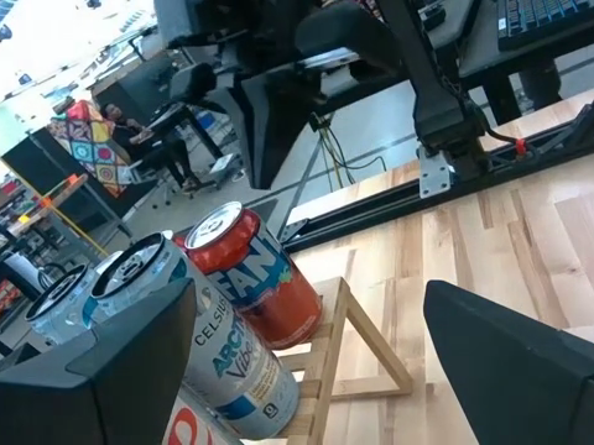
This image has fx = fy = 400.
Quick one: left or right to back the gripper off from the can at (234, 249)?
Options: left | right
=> right
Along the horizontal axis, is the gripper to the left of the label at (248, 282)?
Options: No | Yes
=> No
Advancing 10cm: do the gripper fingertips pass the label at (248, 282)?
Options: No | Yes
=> No
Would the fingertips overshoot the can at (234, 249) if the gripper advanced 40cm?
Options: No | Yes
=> Yes
